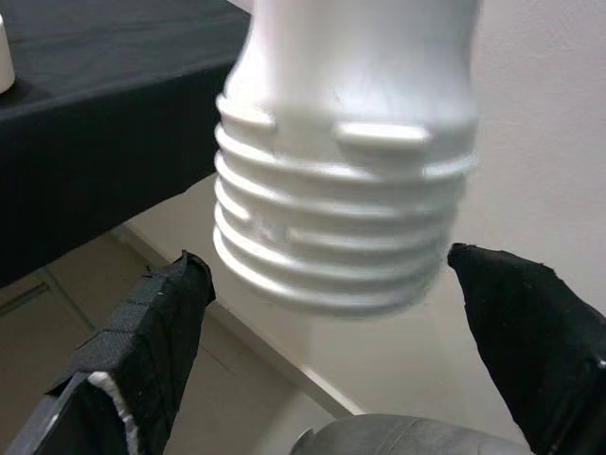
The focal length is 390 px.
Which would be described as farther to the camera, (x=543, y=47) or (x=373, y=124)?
(x=543, y=47)

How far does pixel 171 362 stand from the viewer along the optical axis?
0.254 feet

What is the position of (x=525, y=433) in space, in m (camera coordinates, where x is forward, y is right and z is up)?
(0.074, 0.042, -0.039)

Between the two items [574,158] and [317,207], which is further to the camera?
[574,158]

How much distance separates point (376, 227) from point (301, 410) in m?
0.850

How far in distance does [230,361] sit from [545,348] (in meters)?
0.851

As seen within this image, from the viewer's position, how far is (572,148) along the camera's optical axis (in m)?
0.367

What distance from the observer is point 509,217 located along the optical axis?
423 mm

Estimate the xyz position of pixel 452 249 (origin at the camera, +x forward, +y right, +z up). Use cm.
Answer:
(10.0, 3.8, -0.6)

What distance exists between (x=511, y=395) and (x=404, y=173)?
51 millimetres

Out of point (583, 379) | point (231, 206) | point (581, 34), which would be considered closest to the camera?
point (583, 379)

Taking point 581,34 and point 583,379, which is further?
point 581,34

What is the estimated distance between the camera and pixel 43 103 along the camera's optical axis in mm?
236

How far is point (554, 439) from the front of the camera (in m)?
0.067

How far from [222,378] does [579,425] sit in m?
0.854

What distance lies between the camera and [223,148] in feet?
0.267

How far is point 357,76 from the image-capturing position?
69 mm

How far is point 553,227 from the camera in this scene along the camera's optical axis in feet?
1.333

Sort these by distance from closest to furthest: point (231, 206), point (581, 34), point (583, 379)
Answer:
point (583, 379) < point (231, 206) < point (581, 34)

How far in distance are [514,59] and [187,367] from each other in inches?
15.45

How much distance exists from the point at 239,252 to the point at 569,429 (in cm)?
6.9

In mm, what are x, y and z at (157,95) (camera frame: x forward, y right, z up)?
(293, -113, 100)

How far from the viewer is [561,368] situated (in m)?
0.067
